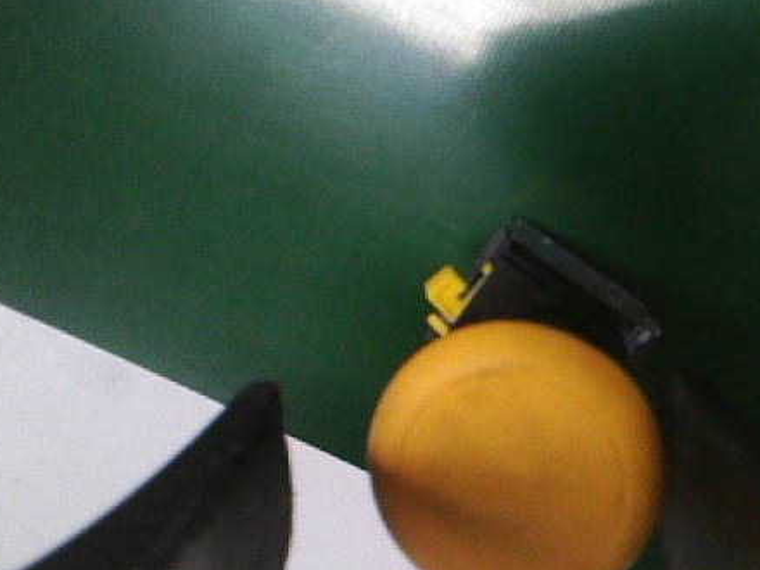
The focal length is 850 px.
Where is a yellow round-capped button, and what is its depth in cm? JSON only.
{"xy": [515, 455], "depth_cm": 10.8}
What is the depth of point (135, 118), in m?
0.18
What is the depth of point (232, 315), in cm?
18.8
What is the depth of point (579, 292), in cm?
16.9
